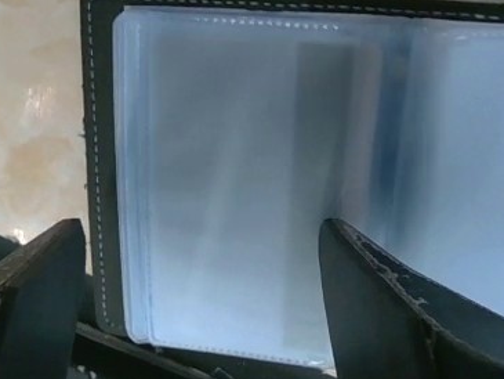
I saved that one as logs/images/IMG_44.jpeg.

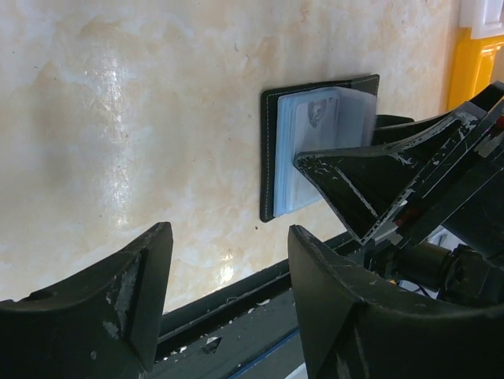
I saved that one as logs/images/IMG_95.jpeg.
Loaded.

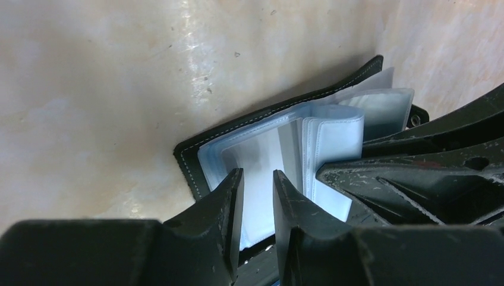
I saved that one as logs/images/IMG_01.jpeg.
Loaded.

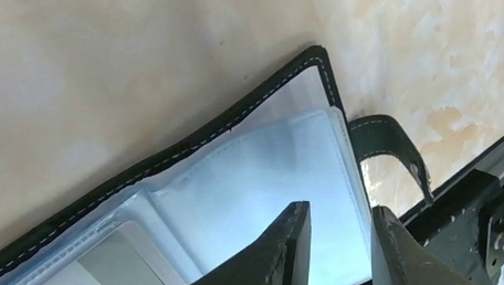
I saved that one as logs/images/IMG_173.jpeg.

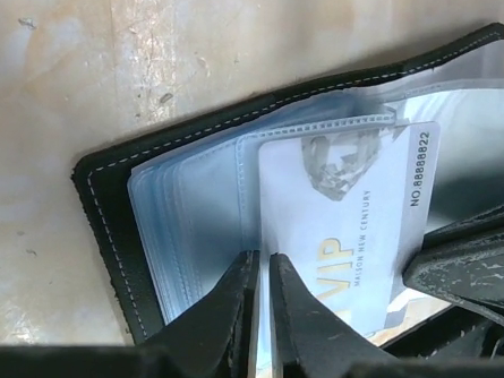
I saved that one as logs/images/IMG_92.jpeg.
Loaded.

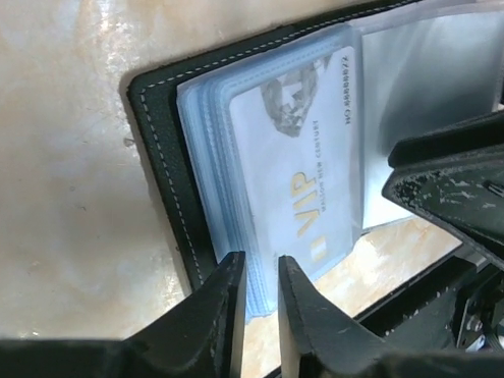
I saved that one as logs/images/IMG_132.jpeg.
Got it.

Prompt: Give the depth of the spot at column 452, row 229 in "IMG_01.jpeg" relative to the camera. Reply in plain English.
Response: The spot at column 452, row 229 in "IMG_01.jpeg" sits about 3.3cm away.

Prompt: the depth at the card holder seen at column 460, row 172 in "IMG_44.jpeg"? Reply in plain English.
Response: Roughly 14.2cm from the viewpoint.

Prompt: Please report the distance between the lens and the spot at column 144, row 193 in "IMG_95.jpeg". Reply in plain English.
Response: Around 19.7cm.

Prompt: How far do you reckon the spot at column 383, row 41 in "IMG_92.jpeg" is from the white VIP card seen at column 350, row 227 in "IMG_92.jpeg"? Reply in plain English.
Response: It's about 6.0cm.

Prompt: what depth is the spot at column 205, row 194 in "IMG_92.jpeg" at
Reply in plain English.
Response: Depth: 13.5cm.

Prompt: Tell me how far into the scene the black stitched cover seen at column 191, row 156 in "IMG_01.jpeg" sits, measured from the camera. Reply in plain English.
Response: The camera is 13.5cm from the black stitched cover seen at column 191, row 156 in "IMG_01.jpeg".

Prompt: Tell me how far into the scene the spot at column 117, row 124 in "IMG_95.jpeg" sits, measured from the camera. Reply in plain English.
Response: Depth: 17.3cm.

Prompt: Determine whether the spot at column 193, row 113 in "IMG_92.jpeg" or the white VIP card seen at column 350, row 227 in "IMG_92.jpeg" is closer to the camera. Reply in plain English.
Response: The spot at column 193, row 113 in "IMG_92.jpeg" is in front.

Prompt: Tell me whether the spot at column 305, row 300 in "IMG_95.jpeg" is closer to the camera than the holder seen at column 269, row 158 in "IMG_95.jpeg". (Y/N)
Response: Y

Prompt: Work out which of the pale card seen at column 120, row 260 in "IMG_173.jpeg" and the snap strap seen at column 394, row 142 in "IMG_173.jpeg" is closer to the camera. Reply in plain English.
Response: Should be the pale card.

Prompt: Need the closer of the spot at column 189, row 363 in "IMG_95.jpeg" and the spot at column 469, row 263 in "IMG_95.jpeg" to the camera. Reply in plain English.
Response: It looks like the spot at column 189, row 363 in "IMG_95.jpeg" is nearer.

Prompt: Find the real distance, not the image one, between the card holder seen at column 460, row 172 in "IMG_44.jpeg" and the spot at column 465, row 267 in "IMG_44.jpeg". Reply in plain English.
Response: The distance is about 2.5cm.

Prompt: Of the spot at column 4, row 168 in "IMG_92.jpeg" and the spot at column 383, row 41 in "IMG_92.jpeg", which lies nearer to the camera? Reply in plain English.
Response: Looks like the spot at column 4, row 168 in "IMG_92.jpeg".

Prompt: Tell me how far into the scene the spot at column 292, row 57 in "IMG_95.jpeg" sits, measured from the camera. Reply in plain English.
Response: That's 25.3cm.

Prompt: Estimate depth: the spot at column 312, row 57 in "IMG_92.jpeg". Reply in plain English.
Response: That's 14.3cm.

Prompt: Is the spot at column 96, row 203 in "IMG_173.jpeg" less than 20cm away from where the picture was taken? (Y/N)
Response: Y

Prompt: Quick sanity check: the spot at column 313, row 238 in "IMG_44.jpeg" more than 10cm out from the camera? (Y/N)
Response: Y

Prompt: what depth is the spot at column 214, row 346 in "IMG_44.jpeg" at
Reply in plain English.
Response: Roughly 17.5cm from the viewpoint.

